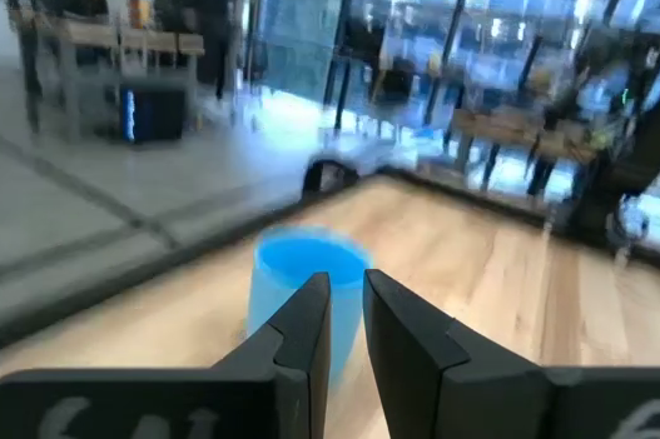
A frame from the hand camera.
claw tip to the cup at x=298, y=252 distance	8.6 in
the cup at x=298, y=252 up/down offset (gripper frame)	3.2 in down
